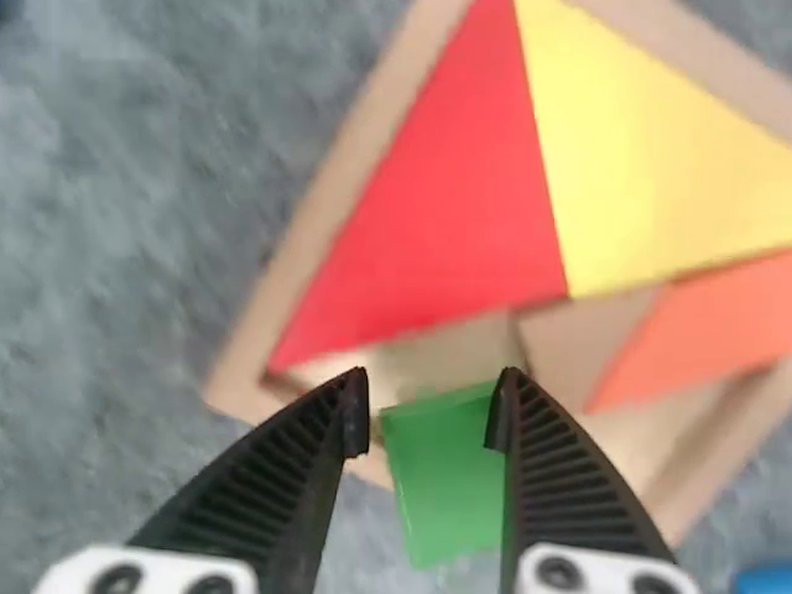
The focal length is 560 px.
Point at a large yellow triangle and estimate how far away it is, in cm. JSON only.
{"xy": [670, 186], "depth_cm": 12.6}
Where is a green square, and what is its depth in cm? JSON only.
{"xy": [447, 475], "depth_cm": 13.4}
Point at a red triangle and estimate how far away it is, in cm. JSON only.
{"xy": [447, 240], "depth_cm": 12.8}
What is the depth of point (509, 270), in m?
0.130
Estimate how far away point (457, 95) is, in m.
0.121
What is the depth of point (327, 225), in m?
0.128
